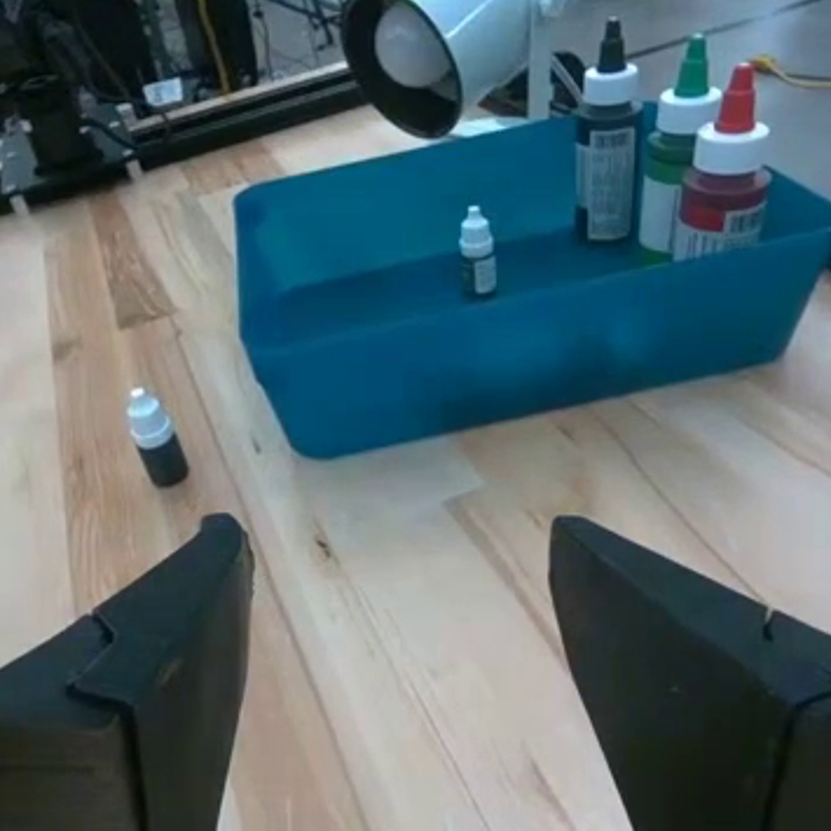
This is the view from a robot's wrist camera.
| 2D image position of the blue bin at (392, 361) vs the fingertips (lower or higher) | higher |
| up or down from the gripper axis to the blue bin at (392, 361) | down |
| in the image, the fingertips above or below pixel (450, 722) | above |
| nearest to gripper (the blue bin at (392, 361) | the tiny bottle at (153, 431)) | the blue bin |
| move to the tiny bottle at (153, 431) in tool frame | left by 0.089 m, down by 0.070 m, forward by 0.217 m |
